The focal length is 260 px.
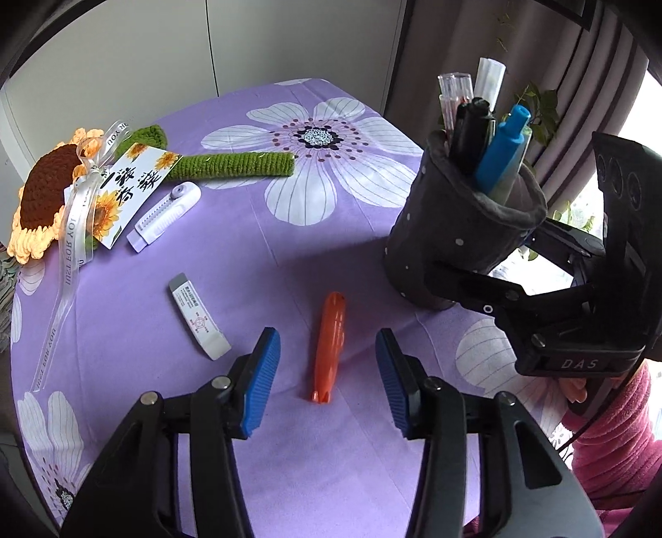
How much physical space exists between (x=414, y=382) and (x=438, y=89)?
813 millimetres

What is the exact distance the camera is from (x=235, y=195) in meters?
0.207

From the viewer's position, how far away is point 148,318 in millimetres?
145

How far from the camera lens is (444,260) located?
0.120 metres

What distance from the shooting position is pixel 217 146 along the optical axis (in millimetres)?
244

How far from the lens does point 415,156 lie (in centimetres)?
25.4

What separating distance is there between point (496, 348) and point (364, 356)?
10.3 centimetres

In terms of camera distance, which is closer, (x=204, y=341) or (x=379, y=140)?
(x=204, y=341)

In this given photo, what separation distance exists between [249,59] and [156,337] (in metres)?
0.614

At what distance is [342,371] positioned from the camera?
0.143m

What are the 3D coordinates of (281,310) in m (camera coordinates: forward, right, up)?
(0.160, -0.033, -0.026)

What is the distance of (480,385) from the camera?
141 millimetres

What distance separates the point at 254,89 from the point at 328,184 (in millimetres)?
280

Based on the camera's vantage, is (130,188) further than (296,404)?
Yes

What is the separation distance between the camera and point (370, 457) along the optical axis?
11.8cm

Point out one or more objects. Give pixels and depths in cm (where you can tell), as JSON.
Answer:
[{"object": "orange pen", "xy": [329, 348], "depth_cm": 14.1}, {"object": "pink sleeve", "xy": [612, 439]}, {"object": "purple floral tablecloth", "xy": [248, 257], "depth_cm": 17.7}]

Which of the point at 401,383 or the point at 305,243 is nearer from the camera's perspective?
the point at 401,383

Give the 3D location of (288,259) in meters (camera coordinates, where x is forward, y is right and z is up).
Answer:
(0.179, -0.031, 0.008)
